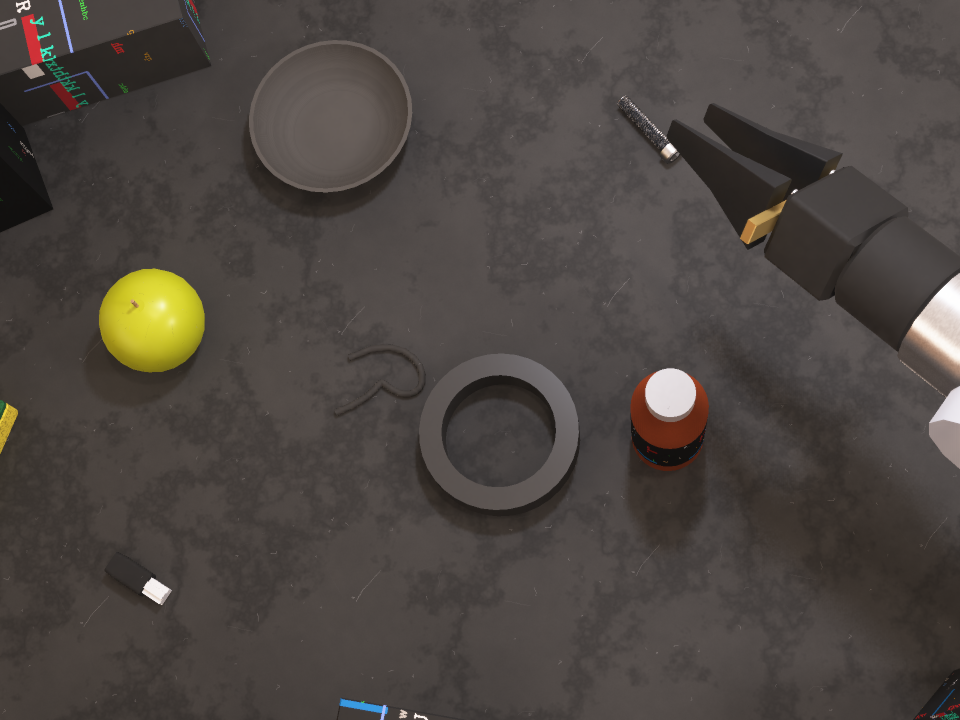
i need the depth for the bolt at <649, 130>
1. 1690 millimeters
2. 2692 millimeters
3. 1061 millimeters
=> 3. 1061 millimeters
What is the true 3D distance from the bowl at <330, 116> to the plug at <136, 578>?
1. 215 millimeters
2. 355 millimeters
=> 2. 355 millimeters
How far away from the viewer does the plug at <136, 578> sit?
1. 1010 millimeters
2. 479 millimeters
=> 1. 1010 millimeters
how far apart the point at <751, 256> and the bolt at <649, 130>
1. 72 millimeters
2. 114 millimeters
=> 2. 114 millimeters
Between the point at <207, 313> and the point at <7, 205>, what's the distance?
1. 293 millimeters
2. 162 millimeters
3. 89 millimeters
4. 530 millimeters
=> 2. 162 millimeters
